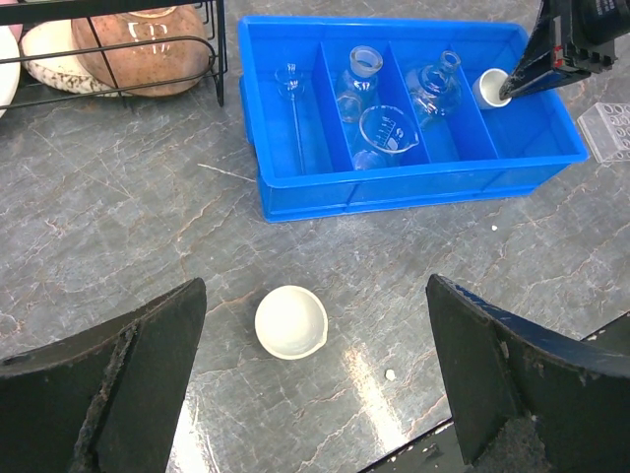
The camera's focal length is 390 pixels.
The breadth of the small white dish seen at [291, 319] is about 6.4cm.
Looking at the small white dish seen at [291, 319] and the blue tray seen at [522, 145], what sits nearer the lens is the small white dish.
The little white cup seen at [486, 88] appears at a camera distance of 45.2cm.
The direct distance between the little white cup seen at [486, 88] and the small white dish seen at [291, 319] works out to 35.0cm.
